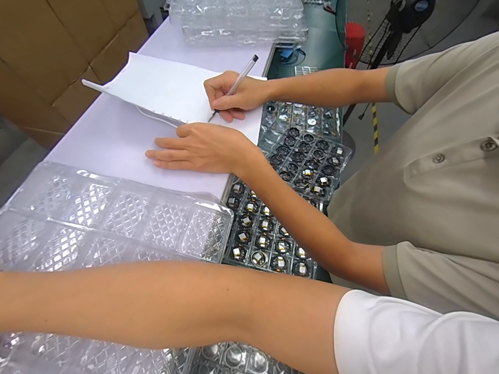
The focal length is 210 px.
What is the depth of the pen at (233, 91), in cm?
36.0
